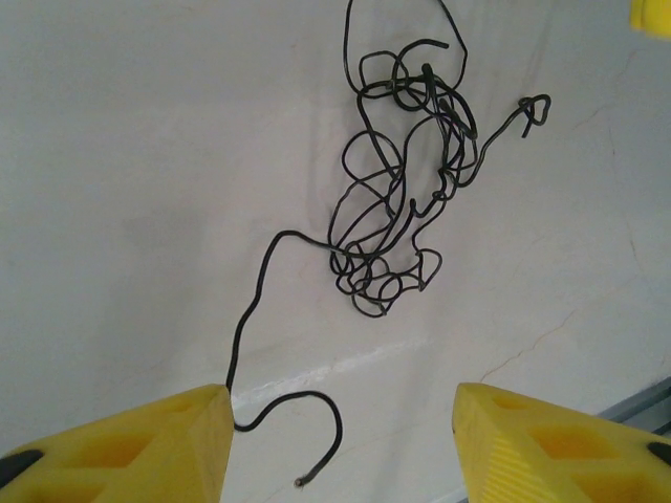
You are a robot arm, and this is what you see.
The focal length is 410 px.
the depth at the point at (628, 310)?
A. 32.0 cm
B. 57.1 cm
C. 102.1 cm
A

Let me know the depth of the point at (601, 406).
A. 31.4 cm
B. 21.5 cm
A

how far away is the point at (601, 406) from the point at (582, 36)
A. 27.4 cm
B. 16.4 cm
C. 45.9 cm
A

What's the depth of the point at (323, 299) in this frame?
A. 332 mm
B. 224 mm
B

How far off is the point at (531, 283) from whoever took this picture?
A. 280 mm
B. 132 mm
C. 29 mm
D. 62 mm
A

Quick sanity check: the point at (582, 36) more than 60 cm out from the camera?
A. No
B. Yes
A

